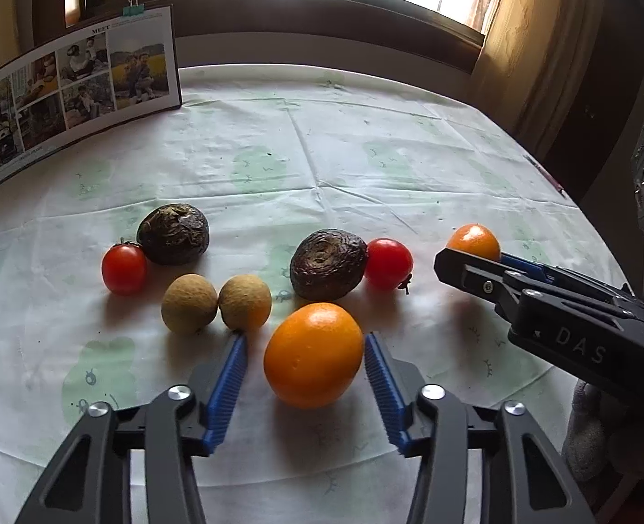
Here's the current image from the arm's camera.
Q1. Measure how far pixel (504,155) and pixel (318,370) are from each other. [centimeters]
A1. around 44 centimeters

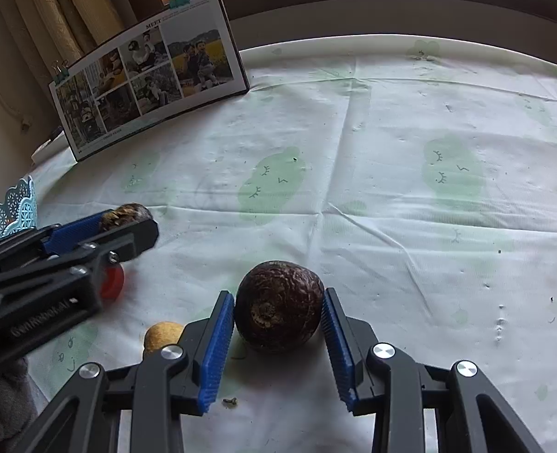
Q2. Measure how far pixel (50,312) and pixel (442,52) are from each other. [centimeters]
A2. around 42 centimeters

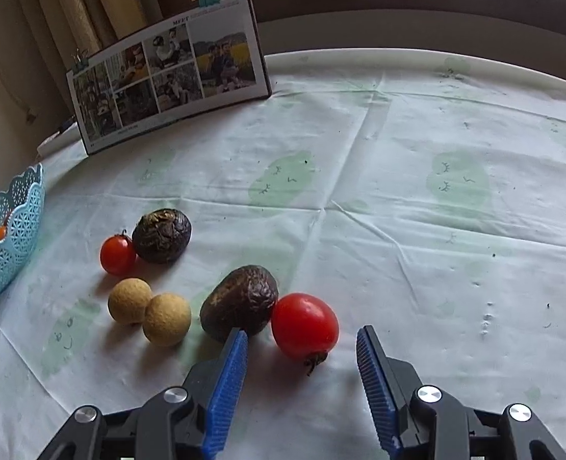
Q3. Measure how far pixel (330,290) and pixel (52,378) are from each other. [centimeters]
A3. around 19 centimeters

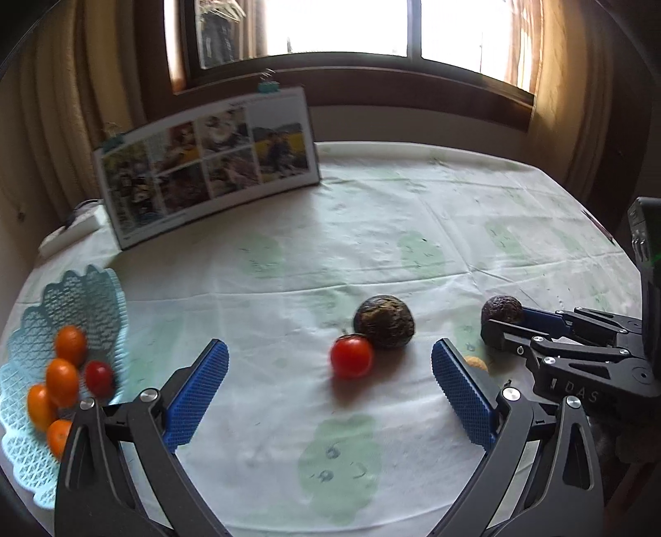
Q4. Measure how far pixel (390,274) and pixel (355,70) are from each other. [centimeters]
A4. around 61 centimeters

